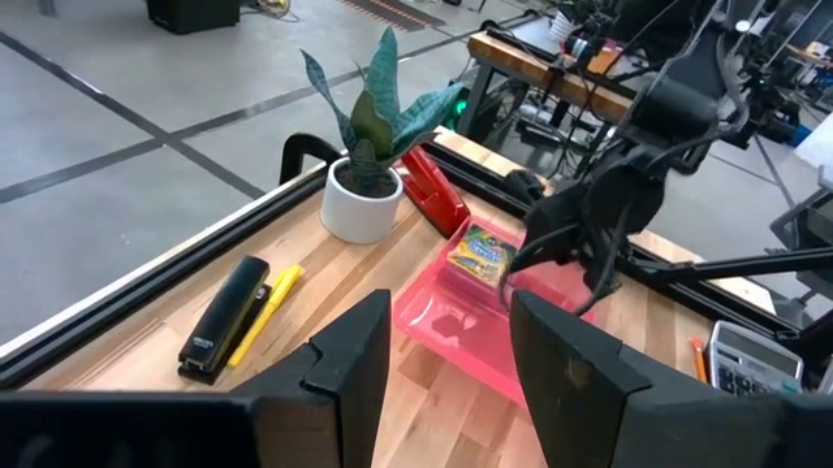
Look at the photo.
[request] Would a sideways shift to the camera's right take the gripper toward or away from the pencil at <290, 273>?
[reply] away from
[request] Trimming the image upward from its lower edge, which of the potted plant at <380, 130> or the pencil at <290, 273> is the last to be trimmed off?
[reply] the potted plant
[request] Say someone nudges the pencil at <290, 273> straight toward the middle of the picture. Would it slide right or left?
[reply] right
